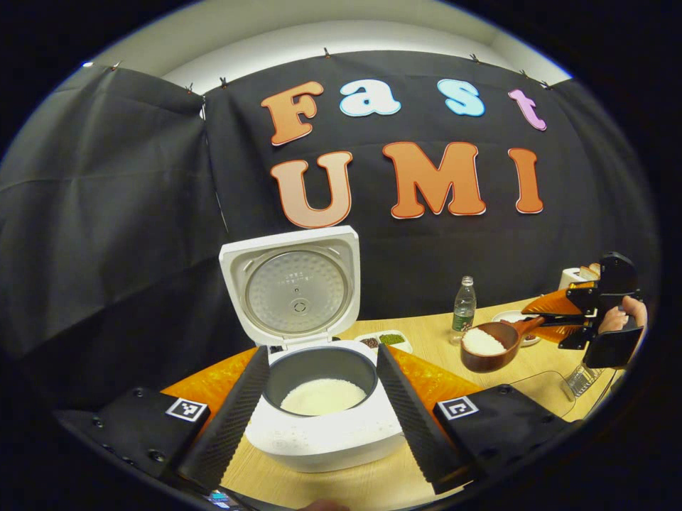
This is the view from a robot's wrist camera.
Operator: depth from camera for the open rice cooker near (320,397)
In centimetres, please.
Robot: Its depth is about 38.2 cm.
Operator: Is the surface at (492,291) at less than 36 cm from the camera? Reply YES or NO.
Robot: NO
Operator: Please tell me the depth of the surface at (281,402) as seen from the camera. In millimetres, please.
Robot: 344 mm.
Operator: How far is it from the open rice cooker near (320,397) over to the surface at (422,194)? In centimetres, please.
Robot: About 75.8 cm, straight-line.
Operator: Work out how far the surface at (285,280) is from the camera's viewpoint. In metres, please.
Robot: 0.378 m from the camera.
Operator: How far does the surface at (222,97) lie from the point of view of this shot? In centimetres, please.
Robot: I'd say 73.6 cm.
